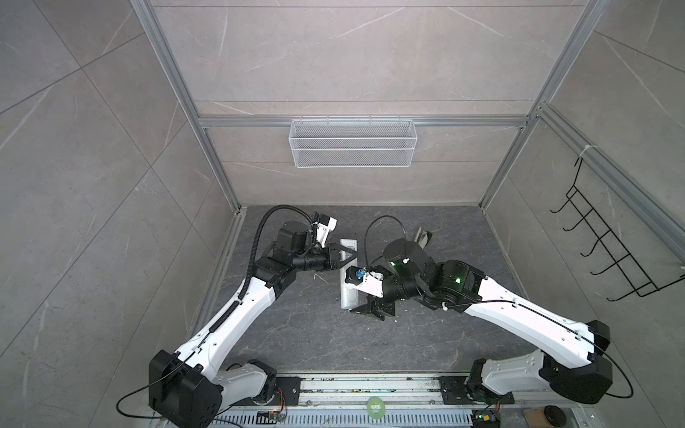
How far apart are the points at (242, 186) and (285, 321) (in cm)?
65.2
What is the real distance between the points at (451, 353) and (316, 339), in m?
0.432
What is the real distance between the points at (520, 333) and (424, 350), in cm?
44.5
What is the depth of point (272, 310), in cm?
91.1
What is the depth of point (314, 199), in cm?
125.2
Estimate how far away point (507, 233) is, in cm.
109.8
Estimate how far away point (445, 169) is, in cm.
111.7
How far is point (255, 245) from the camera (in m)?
0.555
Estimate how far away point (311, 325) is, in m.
0.877
